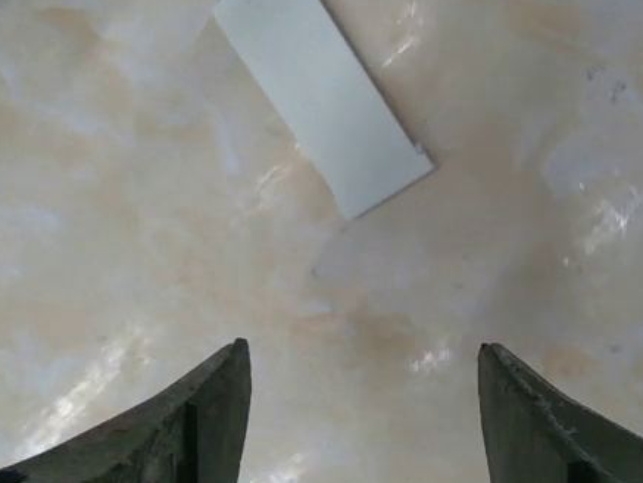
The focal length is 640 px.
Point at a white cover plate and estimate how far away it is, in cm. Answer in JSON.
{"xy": [322, 84], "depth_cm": 15.7}
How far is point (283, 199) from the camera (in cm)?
17.0
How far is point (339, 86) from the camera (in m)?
0.156
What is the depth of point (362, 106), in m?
0.158
